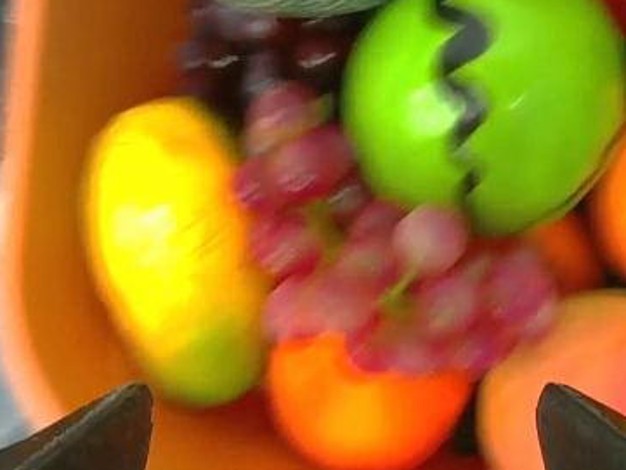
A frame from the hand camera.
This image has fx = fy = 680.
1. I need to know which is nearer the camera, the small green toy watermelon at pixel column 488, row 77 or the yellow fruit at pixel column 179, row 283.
The small green toy watermelon
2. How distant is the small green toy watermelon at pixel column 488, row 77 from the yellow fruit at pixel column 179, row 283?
0.116 m
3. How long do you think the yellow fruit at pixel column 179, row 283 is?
0.106 m
